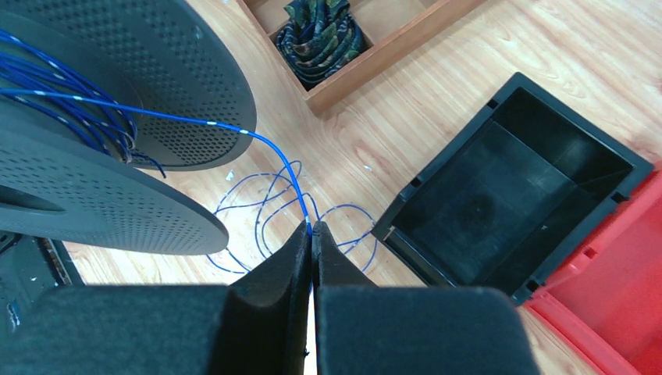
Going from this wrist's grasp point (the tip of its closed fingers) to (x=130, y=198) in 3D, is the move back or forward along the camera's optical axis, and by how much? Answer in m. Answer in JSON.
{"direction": "back", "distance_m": 0.034}

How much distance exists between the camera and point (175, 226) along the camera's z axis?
0.141 metres

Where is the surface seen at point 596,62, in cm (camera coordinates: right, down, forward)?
(27.0, -12.3, 33.4)

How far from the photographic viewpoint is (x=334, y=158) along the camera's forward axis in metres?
0.371

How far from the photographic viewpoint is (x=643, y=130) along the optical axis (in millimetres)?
316

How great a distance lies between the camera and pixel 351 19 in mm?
335

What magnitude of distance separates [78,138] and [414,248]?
251 mm

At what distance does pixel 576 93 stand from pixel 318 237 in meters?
0.347

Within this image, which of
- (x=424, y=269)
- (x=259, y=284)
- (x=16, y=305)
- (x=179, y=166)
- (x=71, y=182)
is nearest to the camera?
(x=259, y=284)

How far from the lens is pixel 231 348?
0.037 metres

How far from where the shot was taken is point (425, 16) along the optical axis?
32.7 cm

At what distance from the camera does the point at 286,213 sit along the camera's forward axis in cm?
37.1

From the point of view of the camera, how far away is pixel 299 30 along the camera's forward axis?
1.126 ft

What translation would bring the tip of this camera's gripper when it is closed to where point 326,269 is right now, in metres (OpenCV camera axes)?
(0.006, 0.003, -0.060)

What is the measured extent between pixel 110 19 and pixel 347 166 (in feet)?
0.876

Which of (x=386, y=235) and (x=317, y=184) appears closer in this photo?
(x=386, y=235)

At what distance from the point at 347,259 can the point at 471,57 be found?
33.9cm

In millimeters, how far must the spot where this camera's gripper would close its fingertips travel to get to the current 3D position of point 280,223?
228

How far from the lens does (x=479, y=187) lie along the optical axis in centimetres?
33.4

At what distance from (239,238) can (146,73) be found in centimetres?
25.5

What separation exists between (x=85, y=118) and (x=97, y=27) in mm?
36

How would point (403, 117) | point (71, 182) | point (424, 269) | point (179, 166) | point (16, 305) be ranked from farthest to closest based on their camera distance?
point (16, 305) > point (403, 117) > point (424, 269) > point (179, 166) > point (71, 182)

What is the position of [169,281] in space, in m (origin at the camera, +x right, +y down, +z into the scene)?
(-0.182, 0.111, 0.385)

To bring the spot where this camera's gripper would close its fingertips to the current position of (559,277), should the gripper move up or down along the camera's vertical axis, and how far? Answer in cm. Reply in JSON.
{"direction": "down", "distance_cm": 4.9}

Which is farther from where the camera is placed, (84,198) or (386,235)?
(386,235)

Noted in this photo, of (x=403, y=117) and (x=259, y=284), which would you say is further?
(x=403, y=117)

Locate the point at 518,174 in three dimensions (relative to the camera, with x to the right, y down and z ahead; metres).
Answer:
(0.188, -0.011, 0.329)
